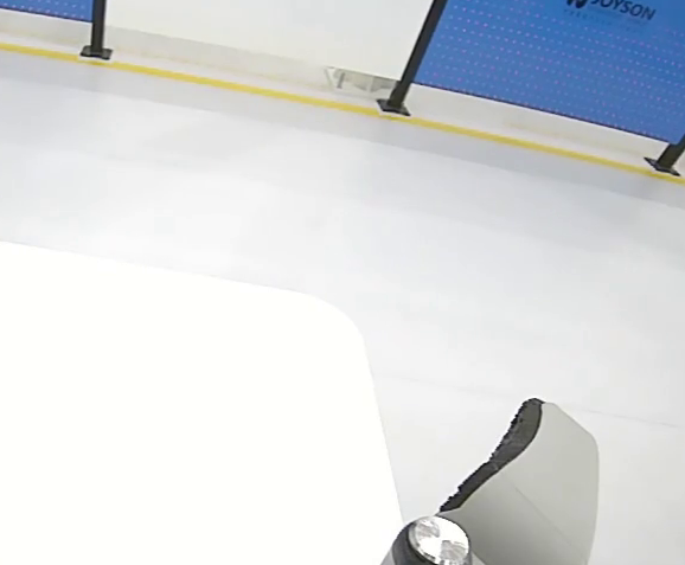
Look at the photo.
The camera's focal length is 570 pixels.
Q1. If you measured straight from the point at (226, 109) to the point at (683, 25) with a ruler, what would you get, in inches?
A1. about 82.7 inches

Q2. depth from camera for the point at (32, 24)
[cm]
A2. about 242.0 centimeters

